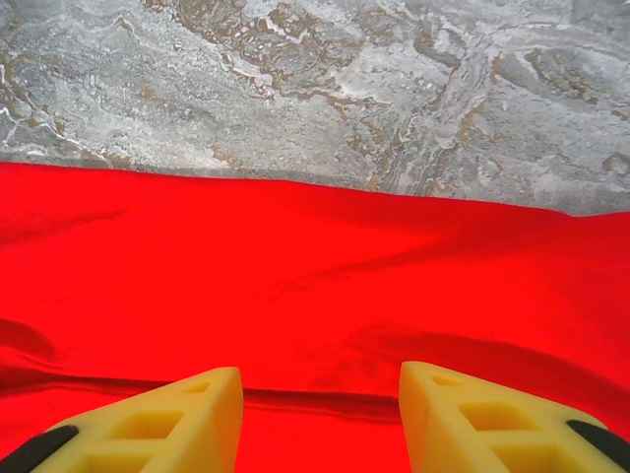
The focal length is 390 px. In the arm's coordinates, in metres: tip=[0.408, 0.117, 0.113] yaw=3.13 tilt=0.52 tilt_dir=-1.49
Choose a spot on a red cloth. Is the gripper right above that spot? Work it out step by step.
Red cloth: pixel (295, 286)
Where the gripper would land: (329, 326)
Gap right in the image ~ -0.015 m
Gap up in the image ~ 0.019 m
Image right, in the arm's axes = (cos(yaw), sin(yaw)) = (cos(3.13), sin(3.13)) = (-1.000, 0.012)
Image up, in the arm's axes = (-sin(yaw), cos(yaw)) = (-0.012, -1.000)
Move = gap right * image right + gap up * image up = -0.015 * (-1.000, 0.012) + 0.019 * (-0.012, -1.000) = (0.015, -0.019) m
Target = tip + move = (0.408, 0.117) + (0.015, -0.019) = (0.423, 0.098) m
Length of the move = sqrt(0.015**2 + (-0.019)**2) = 0.024 m
Lined up (within 0.02 m)? 0.024 >= 0.02, so no
